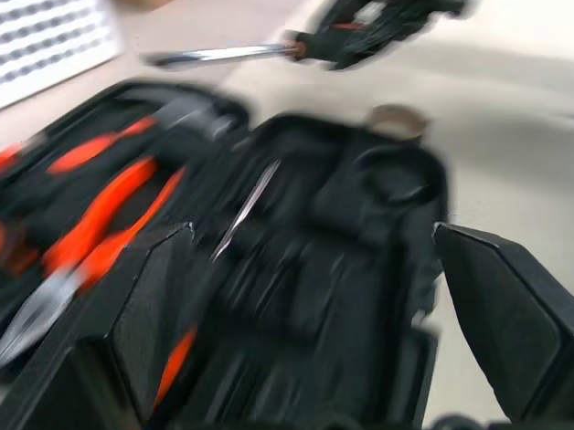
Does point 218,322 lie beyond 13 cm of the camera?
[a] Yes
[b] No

a

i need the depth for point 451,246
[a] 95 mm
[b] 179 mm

a

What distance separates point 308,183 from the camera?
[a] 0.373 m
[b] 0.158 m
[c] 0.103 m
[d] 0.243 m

d

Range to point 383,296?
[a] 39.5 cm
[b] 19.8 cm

b

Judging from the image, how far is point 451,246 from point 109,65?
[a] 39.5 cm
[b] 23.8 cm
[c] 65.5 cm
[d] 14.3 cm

a

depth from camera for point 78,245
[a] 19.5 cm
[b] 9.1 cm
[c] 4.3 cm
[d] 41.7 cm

a

